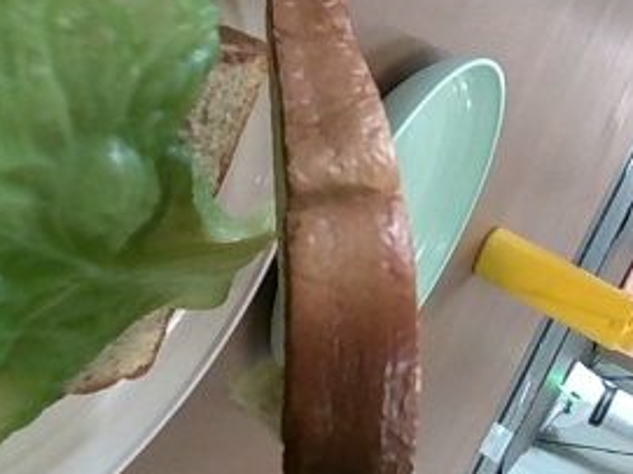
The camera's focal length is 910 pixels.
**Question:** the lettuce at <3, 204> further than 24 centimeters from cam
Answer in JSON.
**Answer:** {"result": false}

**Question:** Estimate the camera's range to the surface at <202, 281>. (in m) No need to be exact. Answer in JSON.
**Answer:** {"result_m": 0.23}

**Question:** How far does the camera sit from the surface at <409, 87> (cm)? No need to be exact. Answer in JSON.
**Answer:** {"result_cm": 41}

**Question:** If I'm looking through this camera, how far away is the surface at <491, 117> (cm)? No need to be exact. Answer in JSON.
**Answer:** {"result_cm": 50}

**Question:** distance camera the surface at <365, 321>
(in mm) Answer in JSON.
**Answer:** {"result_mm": 123}

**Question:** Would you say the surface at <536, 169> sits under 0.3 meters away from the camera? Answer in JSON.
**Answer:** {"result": false}

